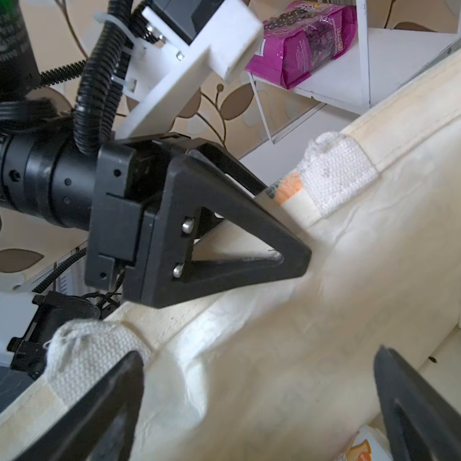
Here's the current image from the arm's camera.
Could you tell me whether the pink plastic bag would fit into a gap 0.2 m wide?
yes
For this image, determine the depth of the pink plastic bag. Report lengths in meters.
0.432 m
